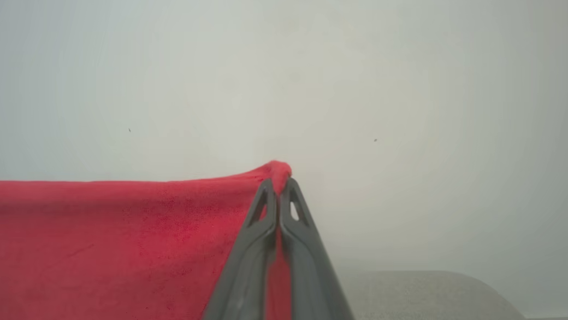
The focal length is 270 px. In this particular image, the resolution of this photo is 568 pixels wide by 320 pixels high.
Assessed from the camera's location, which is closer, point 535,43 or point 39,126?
point 535,43

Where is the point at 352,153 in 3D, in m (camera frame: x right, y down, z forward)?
(0.128, -0.012, 0.496)

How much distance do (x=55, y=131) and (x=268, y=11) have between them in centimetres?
49.2

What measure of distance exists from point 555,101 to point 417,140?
0.23m

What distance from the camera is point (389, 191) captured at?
50.1 centimetres

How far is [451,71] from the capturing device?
1.398 feet

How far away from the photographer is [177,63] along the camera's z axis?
0.48 meters

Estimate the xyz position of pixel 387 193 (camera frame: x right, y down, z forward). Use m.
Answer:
(0.196, 0.064, 0.503)

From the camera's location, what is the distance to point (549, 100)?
41.1 cm

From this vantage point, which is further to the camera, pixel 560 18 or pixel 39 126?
pixel 39 126

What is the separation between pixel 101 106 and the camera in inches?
20.31

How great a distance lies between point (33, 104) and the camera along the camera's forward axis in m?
0.53

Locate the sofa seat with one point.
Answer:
(430, 312)

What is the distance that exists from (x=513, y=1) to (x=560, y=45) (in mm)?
103

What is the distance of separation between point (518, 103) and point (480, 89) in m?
0.07

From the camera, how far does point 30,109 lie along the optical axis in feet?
1.74

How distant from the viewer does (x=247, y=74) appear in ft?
1.53
